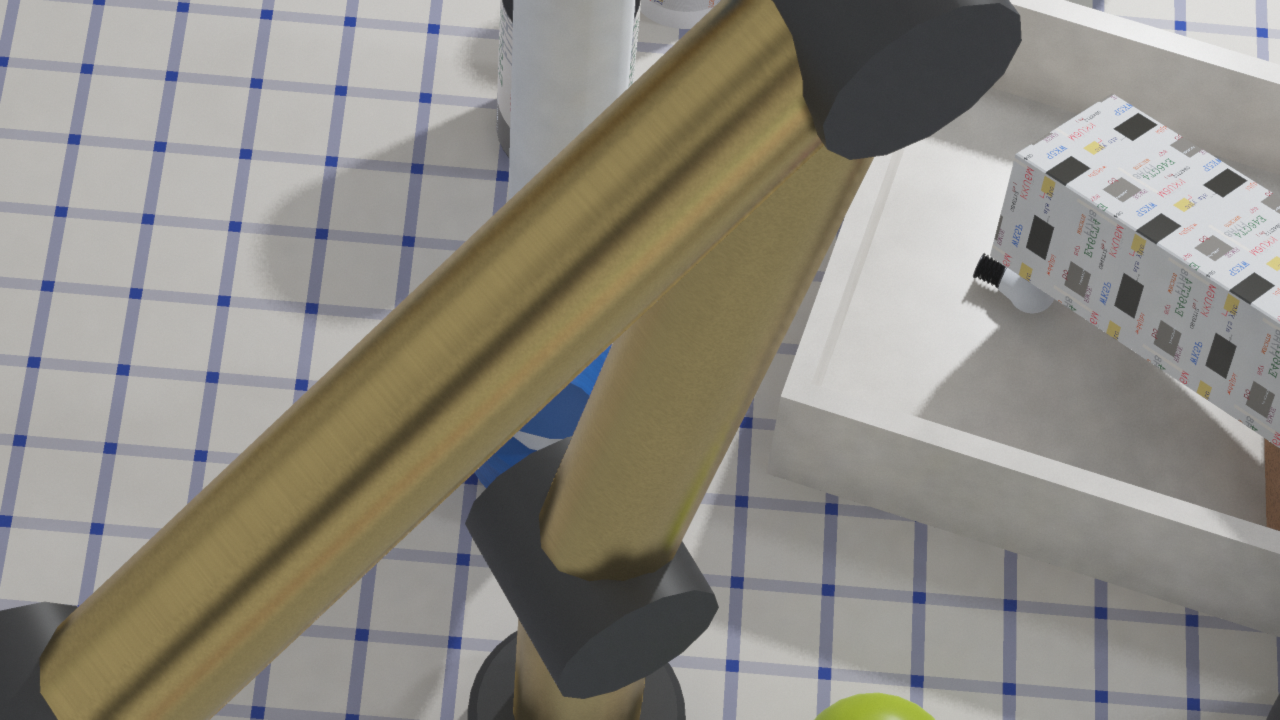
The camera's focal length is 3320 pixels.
Guess how far the bulb near (x=1012, y=285) is from the lens. Reply in plain English.
The camera is separated from the bulb near (x=1012, y=285) by 1.61 m.

What's the range from the camera to pixel (x=1048, y=129)? Reply in plain English.
Seen from the camera, pixel (x=1048, y=129) lies at a depth of 1.67 m.

Can you tell how far pixel (x=864, y=583) is from the camera? Reply in plain English.
The depth of pixel (x=864, y=583) is 1.55 m.

